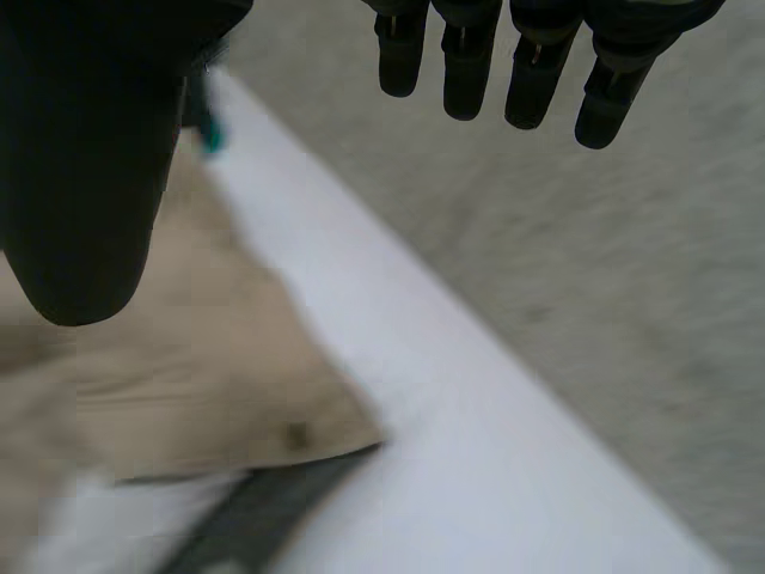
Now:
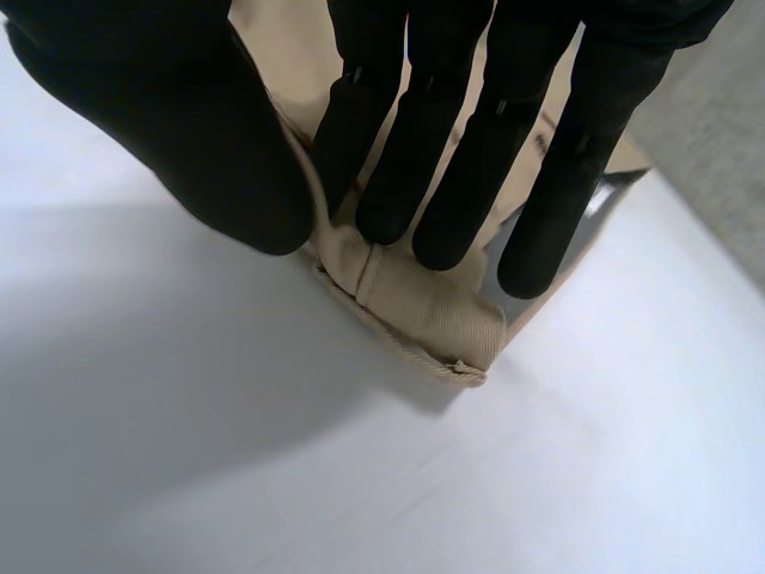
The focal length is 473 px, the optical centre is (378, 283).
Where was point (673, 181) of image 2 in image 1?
[472, 310]
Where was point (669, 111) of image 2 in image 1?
[458, 259]
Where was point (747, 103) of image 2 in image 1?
[505, 254]
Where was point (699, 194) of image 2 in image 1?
[491, 320]
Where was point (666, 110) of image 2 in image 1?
[456, 258]
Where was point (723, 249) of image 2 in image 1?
[515, 361]
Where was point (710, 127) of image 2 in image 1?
[486, 270]
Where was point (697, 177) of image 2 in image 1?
[487, 307]
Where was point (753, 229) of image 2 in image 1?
[530, 344]
